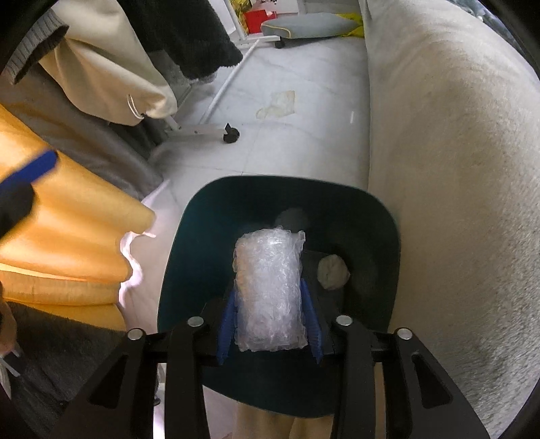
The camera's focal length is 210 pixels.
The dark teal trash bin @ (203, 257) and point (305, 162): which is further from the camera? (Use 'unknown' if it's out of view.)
point (305, 162)

